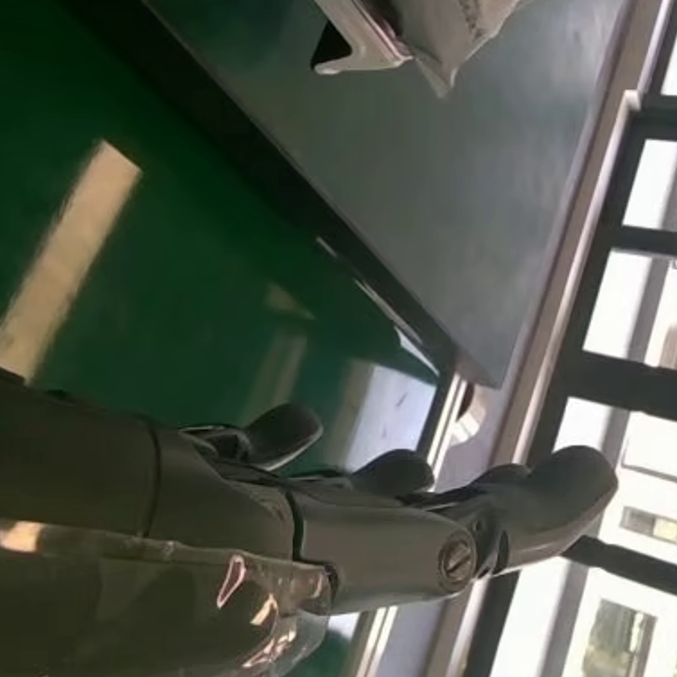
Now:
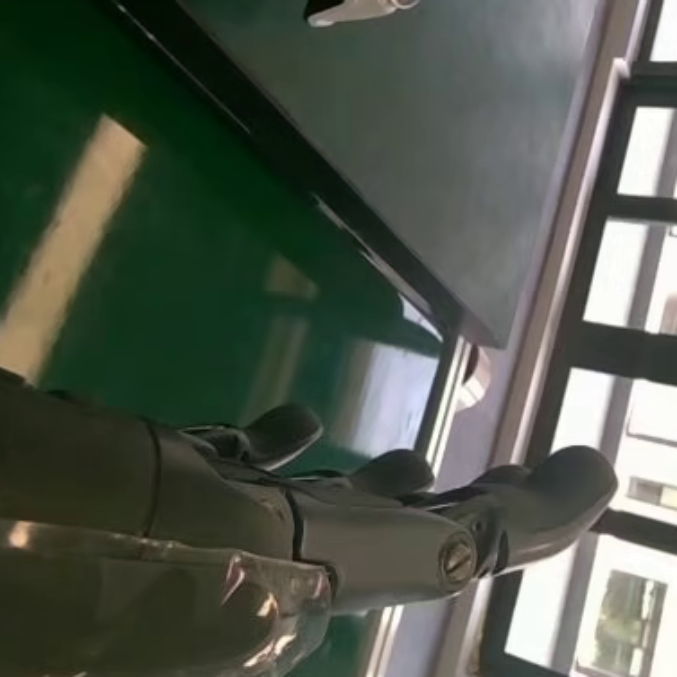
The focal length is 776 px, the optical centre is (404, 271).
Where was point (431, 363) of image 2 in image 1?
[428, 392]
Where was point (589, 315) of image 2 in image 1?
[589, 345]
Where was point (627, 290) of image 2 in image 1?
[628, 320]
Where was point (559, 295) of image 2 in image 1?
[560, 323]
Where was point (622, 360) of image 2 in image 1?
[620, 391]
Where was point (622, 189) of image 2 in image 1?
[627, 220]
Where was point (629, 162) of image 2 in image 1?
[635, 193]
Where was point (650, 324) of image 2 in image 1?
[650, 355]
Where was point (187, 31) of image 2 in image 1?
[193, 74]
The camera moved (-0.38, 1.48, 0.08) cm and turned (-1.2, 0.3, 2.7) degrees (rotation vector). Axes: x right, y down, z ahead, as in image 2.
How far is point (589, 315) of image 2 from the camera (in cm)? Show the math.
Match in image 1: (589, 345)
Lens distortion: small
Corrected for the turn = (589, 345) rotated by (1.2, -0.3, -2.7) degrees = (587, 320)
Shift in y = 320 - 315 = 5 px, too small to triangulate
Depth ~ 339.9 cm
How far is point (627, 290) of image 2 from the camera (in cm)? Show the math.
Match in image 1: (628, 320)
Lens distortion: small
Corrected for the turn = (628, 320) rotated by (1.2, -0.3, -2.7) degrees = (625, 293)
Shift in y = 293 - 290 = 3 px, too small to triangulate
Depth ~ 342.2 cm
